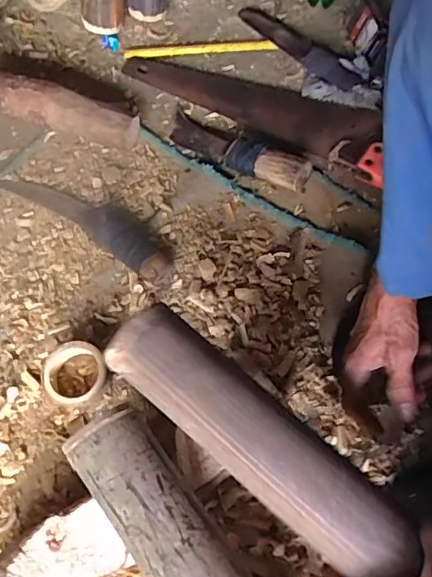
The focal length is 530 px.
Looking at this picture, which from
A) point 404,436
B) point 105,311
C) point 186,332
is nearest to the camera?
point 186,332

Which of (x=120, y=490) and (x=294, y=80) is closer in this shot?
(x=120, y=490)

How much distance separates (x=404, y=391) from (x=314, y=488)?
142 millimetres

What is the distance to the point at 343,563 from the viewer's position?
1.362 ft

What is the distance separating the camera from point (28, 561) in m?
0.51

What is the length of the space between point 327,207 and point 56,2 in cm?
51.7

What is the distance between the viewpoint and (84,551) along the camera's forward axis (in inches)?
20.29

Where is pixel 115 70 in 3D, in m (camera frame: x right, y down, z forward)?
(-0.160, -0.346, 0.837)

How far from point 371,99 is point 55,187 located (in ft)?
1.55

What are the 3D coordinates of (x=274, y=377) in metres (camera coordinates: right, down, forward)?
(0.069, 0.105, 0.622)

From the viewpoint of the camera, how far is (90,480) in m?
0.48

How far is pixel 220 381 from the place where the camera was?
452 millimetres

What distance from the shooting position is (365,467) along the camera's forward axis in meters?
0.57

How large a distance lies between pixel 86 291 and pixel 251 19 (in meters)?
0.54

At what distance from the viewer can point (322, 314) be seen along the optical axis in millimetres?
651

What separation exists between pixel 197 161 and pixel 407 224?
40.6 centimetres

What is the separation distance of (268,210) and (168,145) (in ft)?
0.60

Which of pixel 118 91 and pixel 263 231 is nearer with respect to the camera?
pixel 263 231

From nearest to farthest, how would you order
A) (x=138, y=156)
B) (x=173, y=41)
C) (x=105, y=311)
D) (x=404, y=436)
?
1. (x=404, y=436)
2. (x=105, y=311)
3. (x=138, y=156)
4. (x=173, y=41)

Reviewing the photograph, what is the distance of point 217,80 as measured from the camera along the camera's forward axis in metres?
0.81

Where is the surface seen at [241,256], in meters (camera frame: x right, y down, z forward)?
(0.034, -0.041, 0.688)

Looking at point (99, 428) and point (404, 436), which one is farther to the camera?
point (404, 436)

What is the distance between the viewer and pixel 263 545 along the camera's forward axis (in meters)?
0.55
